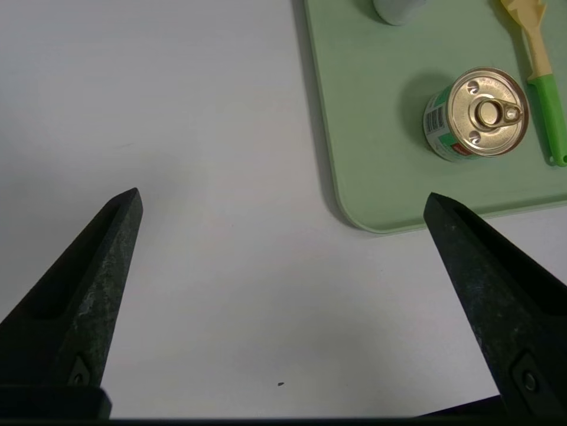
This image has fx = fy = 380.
**Is the tin can located at (477, 115) at less than 5 inches from the camera?**
No.

**distance from camera to the green tray located at (377, 148)?**
12.0 inches.

**Can you tell how far the spot at pixel (178, 144) is from the camera?**
10.7 inches.

**i need the depth for the spot at pixel (161, 392)**
10.1 inches.

**How far is it from the tin can located at (477, 115) over to the spot at pixel (414, 118)?**
1.8 inches.

